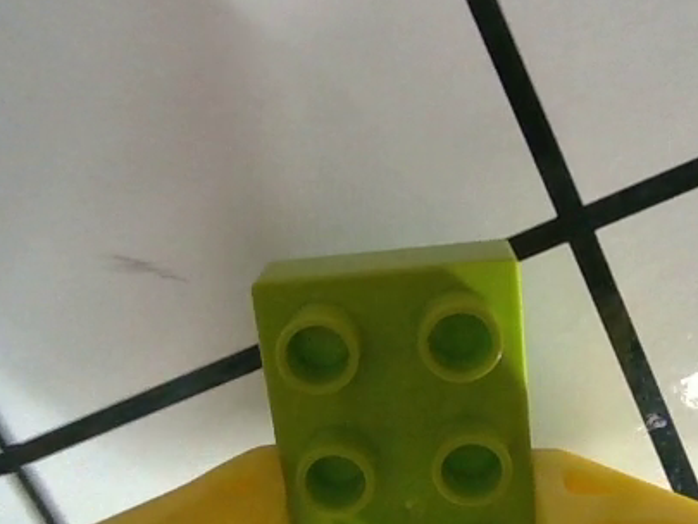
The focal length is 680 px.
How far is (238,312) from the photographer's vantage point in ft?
0.346

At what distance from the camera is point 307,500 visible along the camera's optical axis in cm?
8.0

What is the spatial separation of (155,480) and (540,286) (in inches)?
2.75

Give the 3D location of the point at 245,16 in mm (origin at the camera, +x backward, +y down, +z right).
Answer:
(-94, -34, -14)

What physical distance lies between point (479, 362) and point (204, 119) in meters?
0.053

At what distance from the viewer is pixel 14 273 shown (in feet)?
0.360

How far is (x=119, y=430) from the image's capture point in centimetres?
11.4

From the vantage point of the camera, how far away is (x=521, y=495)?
0.080 metres

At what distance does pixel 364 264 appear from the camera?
8.0 centimetres

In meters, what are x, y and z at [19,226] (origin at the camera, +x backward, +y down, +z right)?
(-0.107, -0.005, -0.050)

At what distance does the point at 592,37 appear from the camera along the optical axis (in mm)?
87

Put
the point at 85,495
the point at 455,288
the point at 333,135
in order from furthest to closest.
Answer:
1. the point at 85,495
2. the point at 333,135
3. the point at 455,288

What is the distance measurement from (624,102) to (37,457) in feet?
0.356

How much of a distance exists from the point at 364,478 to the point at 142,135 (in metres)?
0.058

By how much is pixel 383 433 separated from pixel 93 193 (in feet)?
0.187

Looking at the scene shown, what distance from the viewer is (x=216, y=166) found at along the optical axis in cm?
10.0

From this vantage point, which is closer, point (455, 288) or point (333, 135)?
point (455, 288)

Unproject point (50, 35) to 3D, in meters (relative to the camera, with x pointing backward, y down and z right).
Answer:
(-0.099, -0.032, -0.042)

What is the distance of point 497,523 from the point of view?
8.1 cm

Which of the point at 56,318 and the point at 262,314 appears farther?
the point at 56,318

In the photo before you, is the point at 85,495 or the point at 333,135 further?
the point at 85,495

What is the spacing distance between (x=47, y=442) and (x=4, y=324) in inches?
0.83

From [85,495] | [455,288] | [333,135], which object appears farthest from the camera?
[85,495]
